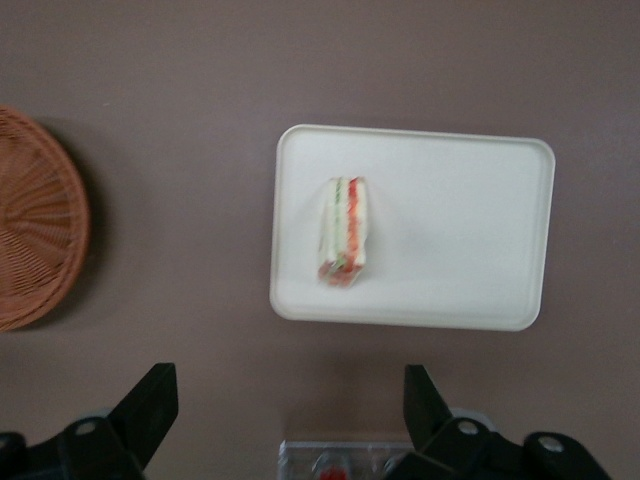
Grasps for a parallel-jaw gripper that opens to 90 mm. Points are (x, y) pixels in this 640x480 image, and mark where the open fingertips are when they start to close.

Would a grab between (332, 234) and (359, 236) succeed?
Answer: No

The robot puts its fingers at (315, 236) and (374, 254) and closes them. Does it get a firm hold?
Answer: Yes

